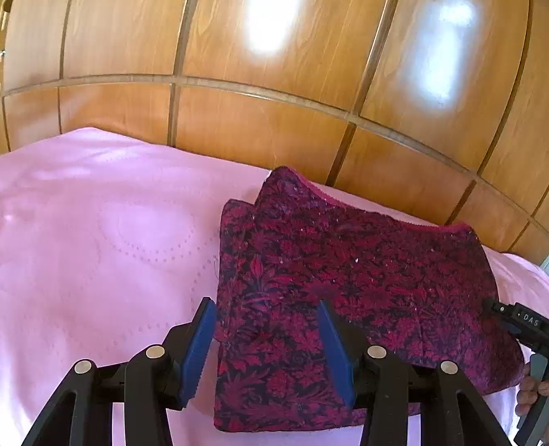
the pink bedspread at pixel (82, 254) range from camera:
9 inches
